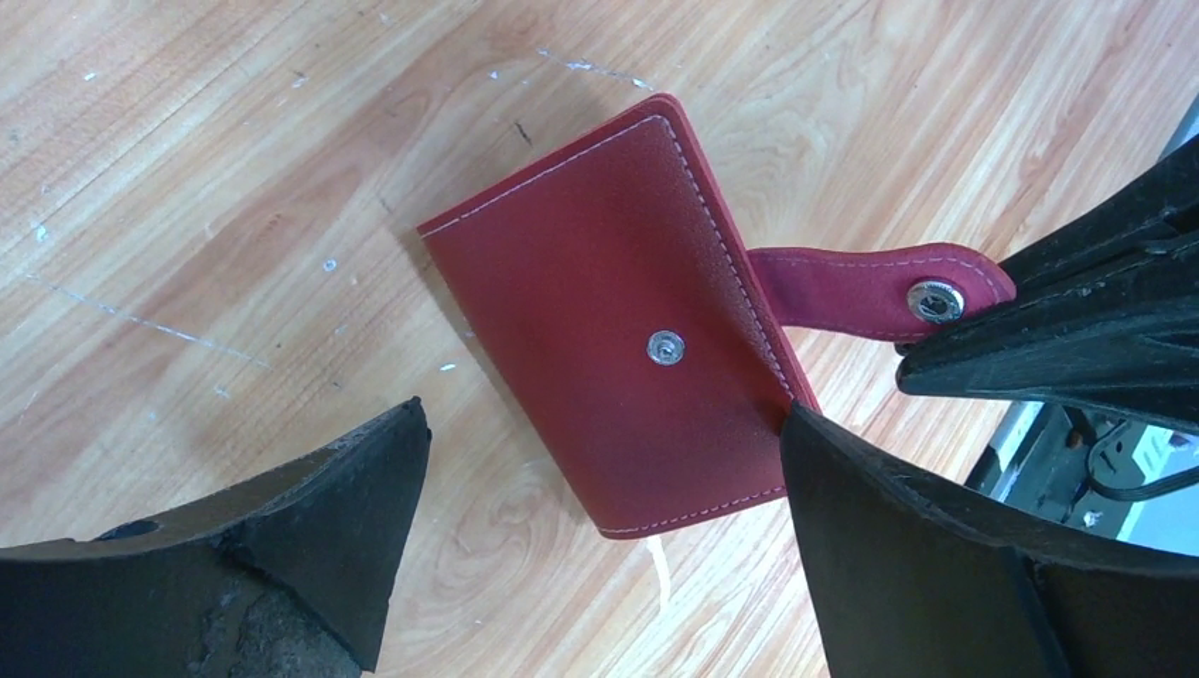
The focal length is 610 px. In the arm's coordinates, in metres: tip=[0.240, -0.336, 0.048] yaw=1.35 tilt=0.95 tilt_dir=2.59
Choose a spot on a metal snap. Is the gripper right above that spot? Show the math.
Metal snap: at (935, 297)
Going straight down, the gripper lands at: (592, 412)
Error right in the image ≈ 0.035 m
Error up in the image ≈ 0.027 m
Image right, in the arm's axes = (cos(yaw), sin(yaw)) = (cos(1.35), sin(1.35)) = (0.219, 0.976)
Image up, in the arm's axes = (-sin(yaw), cos(yaw)) = (-0.976, 0.219)
Move = error right * image right + error up * image up = 0.035 * (0.219, 0.976) + 0.027 * (-0.976, 0.219) = (-0.019, 0.040) m
Goal = tip + move = (0.240, -0.336) + (-0.019, 0.040) = (0.221, -0.296) m
Length of the move = sqrt((-0.019)^2 + 0.040^2) = 0.044 m
Lined up (within 0.02 m)? 0.044 >= 0.02, so no
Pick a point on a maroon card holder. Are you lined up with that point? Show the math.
Maroon card holder: at (618, 297)
Going straight down, the gripper lands at: (592, 412)
Error right in the image ≈ 0.000 m
Error up in the image ≈ 0.029 m
Image right, in the arm's axes = (cos(yaw), sin(yaw)) = (cos(1.35), sin(1.35)) = (0.219, 0.976)
Image up, in the arm's axes = (-sin(yaw), cos(yaw)) = (-0.976, 0.219)
Move = error right * image right + error up * image up = 0.000 * (0.219, 0.976) + 0.029 * (-0.976, 0.219) = (-0.028, 0.006) m
Goal = tip + move = (0.240, -0.336) + (-0.028, 0.006) = (0.212, -0.330) m
Length of the move = sqrt((-0.028)^2 + 0.006^2) = 0.029 m
Lined up (within 0.02 m)? 0.029 >= 0.02, so no
